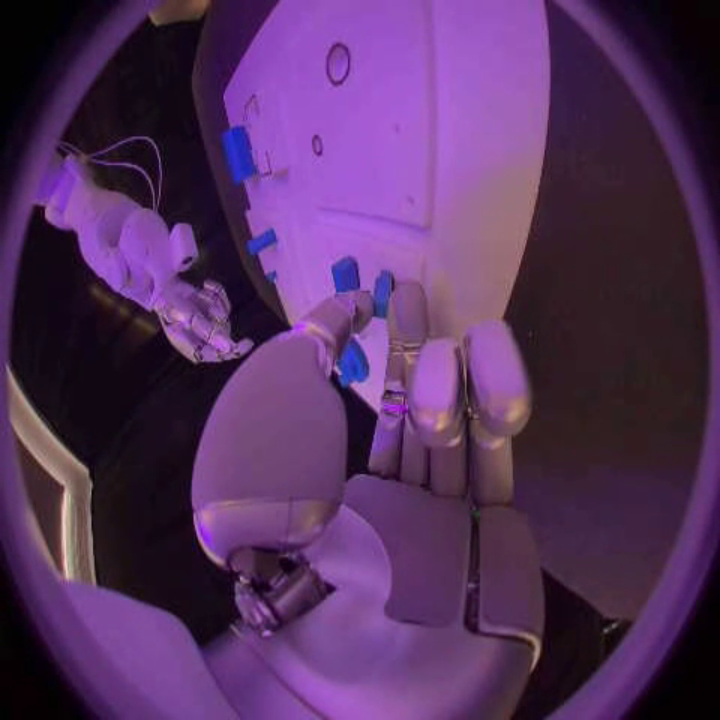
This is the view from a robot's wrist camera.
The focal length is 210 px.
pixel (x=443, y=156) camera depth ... 7.6 cm
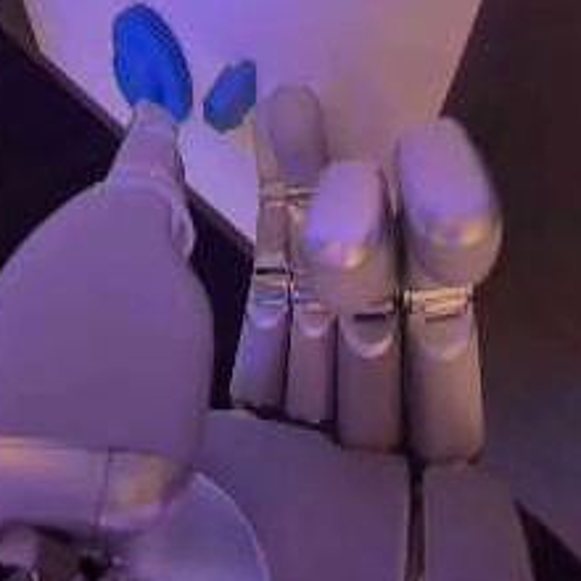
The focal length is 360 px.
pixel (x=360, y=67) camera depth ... 11.7 cm
